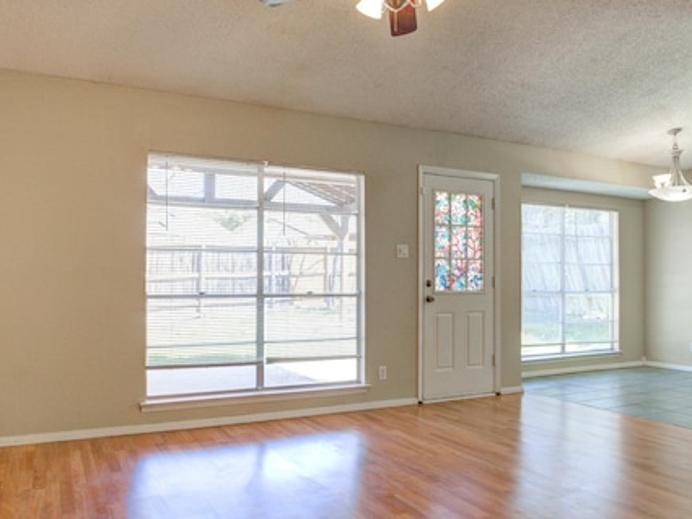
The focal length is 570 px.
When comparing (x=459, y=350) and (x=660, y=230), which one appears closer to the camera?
(x=459, y=350)

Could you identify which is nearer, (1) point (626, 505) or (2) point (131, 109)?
(1) point (626, 505)

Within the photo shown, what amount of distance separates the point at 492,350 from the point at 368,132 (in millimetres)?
2512

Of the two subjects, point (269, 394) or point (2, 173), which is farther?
point (269, 394)

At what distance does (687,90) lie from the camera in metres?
5.14

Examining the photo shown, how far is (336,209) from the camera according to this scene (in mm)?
5068

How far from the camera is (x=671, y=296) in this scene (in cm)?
771

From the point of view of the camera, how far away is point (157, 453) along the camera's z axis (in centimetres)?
369

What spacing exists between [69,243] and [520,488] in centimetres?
336

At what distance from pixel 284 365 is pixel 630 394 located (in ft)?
11.8

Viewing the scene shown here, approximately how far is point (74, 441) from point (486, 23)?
159 inches

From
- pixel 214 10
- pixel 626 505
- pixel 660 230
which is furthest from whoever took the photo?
pixel 660 230

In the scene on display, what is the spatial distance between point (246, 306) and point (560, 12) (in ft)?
10.2

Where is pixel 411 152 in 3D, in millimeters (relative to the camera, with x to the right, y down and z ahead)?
(612, -1010, 5378)

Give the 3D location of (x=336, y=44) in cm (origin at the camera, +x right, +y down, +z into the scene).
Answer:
(-7, -150, 398)

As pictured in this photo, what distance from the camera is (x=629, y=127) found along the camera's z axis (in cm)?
589

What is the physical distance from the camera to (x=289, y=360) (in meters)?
4.79

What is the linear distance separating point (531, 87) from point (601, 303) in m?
4.09

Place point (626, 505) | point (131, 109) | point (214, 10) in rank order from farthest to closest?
point (131, 109), point (214, 10), point (626, 505)

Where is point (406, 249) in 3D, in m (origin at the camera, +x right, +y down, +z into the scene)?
(0.56, -0.09, 5.30)

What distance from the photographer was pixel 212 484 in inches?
123

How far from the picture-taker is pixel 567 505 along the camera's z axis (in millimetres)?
2860

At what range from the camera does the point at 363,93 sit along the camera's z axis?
4693 mm
